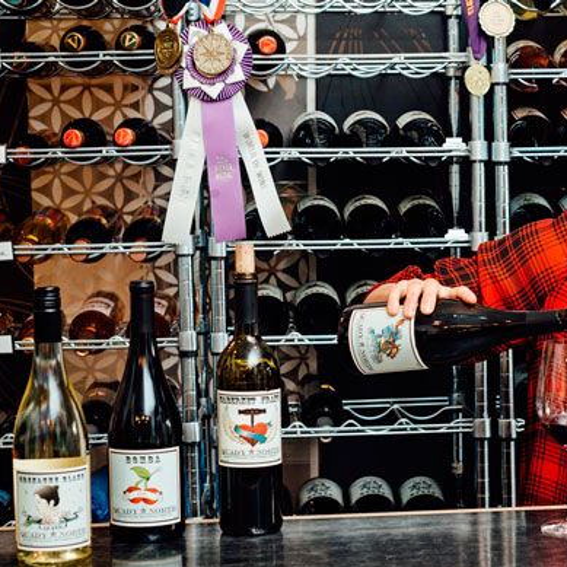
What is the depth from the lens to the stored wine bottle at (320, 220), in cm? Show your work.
Edges: (291, 219), (342, 219)
Physical size across the view ≈ 14.7 cm
Apparent size = 342 - 291 = 51 px
Focal length ≈ 1260 px
Distance = focal length · physical size / apparent size = 1260 · 14.7 / 51 = 363.2 cm
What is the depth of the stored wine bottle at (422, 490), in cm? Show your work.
Edges: (398, 493), (443, 493)
Physical size across the view ≈ 13.4 cm
Apparent size = 443 - 398 = 45 px
Distance = focal length · physical size / apparent size = 1260 · 13.4 / 45 = 375.2 cm
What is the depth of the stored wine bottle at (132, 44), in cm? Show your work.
Edges: (134, 24), (134, 73)
Physical size across the view ≈ 13.9 cm
Apparent size = 73 - 24 = 49 px
Distance = focal length · physical size / apparent size = 1260 · 13.9 / 49 = 357.4 cm
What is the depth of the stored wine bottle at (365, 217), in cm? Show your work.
Edges: (342, 216), (392, 216)
Physical size across the view ≈ 14.6 cm
Apparent size = 392 - 342 = 50 px
Distance = focal length · physical size / apparent size = 1260 · 14.6 / 50 = 367.9 cm
